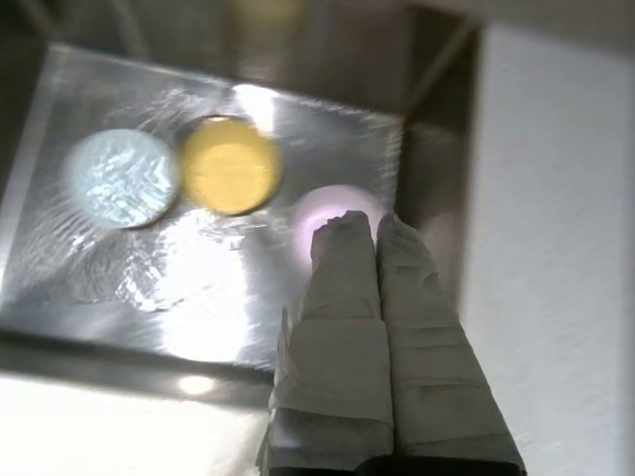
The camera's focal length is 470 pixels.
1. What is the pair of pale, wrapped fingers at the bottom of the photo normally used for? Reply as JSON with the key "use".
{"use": "gripping and picking up objects"}
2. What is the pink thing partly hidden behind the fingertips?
It is a smooth, round pink object, too blurry and covered to identify for certain.
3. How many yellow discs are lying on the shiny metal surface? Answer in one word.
One
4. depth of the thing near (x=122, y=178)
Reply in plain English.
The thing near (x=122, y=178) sits 570mm from the camera.
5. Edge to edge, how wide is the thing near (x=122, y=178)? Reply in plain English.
Side to side, the width of the thing near (x=122, y=178) is about 137mm.
